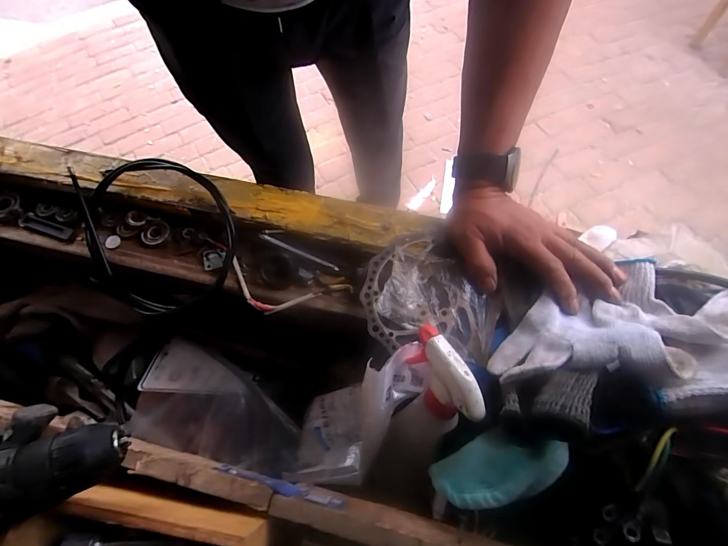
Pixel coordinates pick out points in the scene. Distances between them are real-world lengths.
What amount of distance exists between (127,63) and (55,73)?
290 mm

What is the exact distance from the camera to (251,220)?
0.400 metres

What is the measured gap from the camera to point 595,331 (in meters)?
0.282

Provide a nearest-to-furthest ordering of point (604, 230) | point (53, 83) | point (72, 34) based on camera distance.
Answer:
1. point (604, 230)
2. point (53, 83)
3. point (72, 34)

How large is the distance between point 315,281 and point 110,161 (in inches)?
12.55

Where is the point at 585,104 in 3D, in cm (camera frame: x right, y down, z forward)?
(90.9, -69.1, 136.5)

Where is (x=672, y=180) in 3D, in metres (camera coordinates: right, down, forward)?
(1.075, -0.323, 1.160)

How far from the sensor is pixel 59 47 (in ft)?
5.094

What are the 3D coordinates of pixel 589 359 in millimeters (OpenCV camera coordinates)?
(179, 69, 265)

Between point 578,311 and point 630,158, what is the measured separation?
50.33 inches

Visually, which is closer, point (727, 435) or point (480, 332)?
point (727, 435)

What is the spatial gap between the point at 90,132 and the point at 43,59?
0.466 meters

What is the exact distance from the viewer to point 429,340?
296 mm

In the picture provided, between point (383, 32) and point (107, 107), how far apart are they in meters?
1.558

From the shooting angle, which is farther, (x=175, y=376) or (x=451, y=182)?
(x=451, y=182)

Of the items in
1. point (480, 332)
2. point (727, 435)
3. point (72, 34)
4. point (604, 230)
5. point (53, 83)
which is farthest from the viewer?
point (72, 34)

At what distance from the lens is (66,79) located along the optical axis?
1.484 meters

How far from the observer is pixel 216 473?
25.5cm

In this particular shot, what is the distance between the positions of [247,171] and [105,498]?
3.991 ft

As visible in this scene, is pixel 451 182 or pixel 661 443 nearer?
pixel 661 443

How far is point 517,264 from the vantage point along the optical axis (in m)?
0.335

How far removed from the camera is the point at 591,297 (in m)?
0.316

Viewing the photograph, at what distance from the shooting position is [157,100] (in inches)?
58.84
